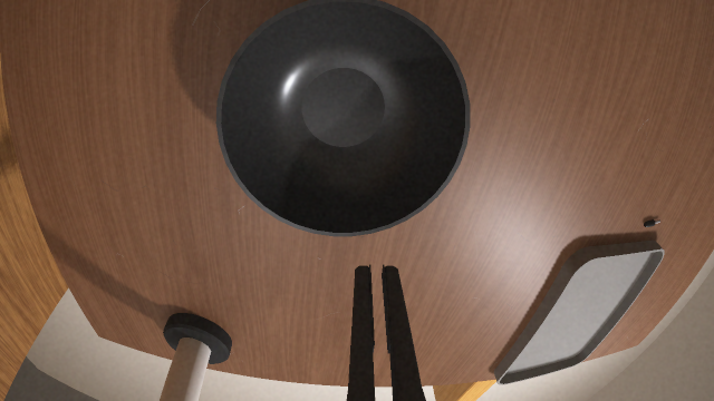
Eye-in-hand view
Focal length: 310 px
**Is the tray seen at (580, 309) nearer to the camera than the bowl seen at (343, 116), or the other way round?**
the bowl

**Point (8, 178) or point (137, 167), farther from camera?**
point (8, 178)

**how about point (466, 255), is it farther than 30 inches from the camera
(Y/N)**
N

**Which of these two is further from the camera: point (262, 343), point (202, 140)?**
point (262, 343)

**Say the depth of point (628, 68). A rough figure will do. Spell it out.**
seven inches

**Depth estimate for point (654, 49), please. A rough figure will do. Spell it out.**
seven inches

